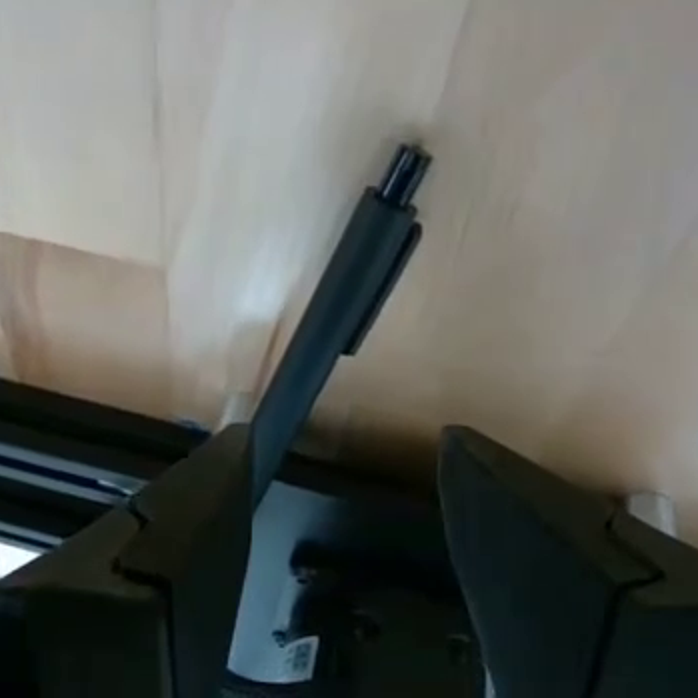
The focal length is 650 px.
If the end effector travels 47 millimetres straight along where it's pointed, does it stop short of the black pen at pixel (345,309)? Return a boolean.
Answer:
false
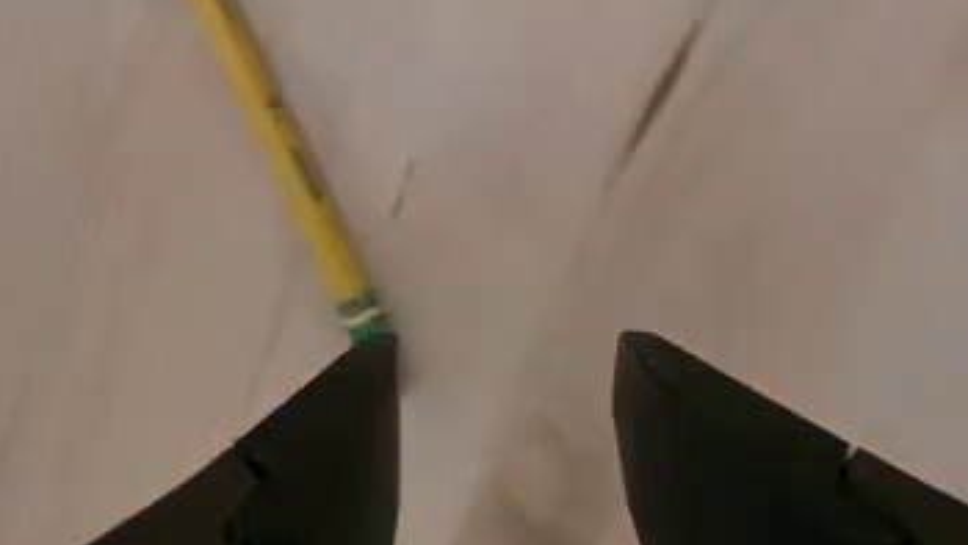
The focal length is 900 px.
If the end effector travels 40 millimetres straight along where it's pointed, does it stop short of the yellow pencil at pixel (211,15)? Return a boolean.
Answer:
true
